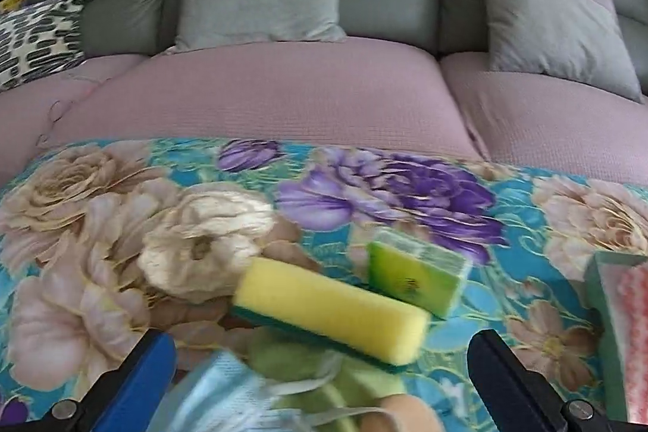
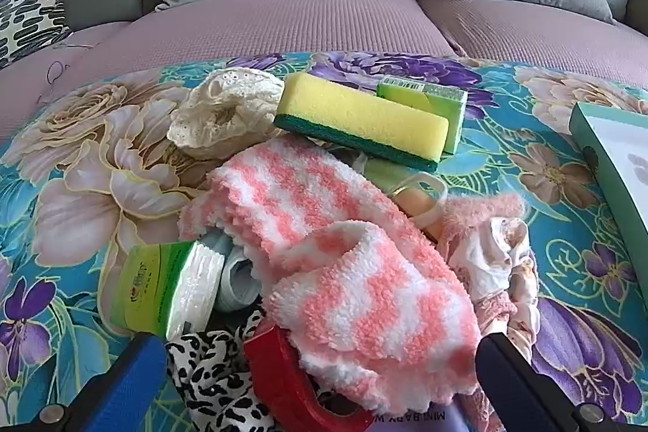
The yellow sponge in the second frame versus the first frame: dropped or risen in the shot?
risen

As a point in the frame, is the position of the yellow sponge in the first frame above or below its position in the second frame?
below

